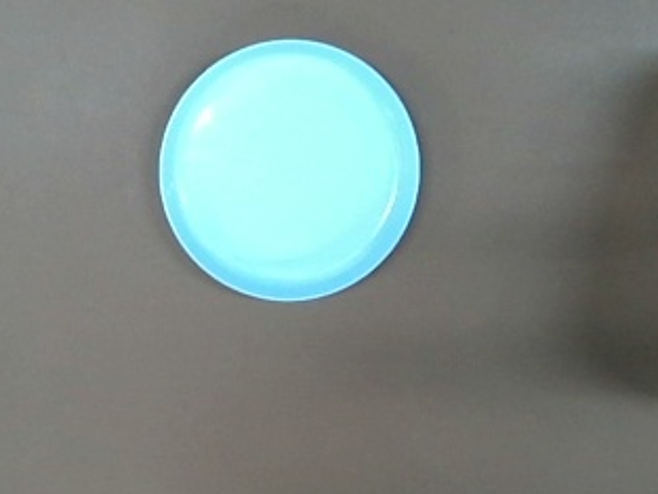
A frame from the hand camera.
Estimate the camera's range to the surface at (627, 404).
Along the camera's viewing axis, the surface at (627, 404) is 646 millimeters out.
How far from the camera would you say the surface at (324, 230) is?
The depth of the surface at (324, 230) is 602 millimeters.
Depth of the surface at (331, 3) from the viewer?
The depth at the surface at (331, 3) is 589 millimeters.
